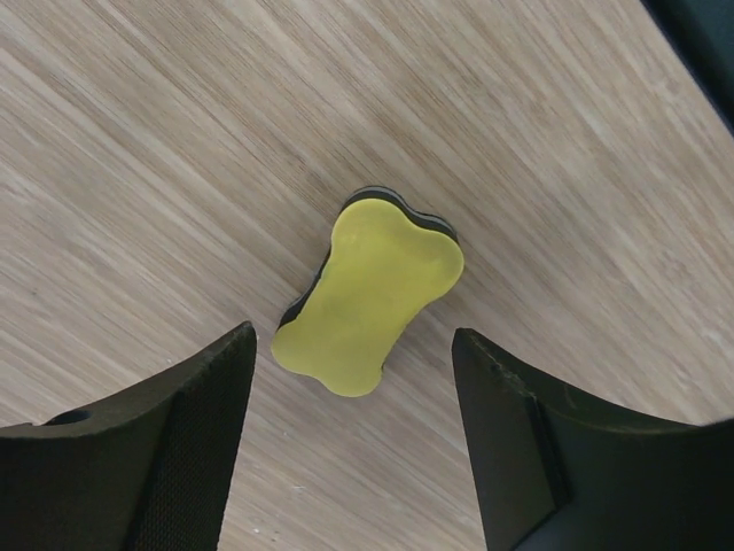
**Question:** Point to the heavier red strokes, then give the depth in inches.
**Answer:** I don't see any heavier red strokes in this image.

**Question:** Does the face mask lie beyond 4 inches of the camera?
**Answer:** This image doesn't seem to have a face mask in it.

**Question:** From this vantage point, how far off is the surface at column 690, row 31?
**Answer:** about 4.4 inches

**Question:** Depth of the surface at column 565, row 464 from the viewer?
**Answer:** about 2.8 inches

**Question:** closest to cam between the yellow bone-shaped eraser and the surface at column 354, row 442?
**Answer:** the yellow bone-shaped eraser

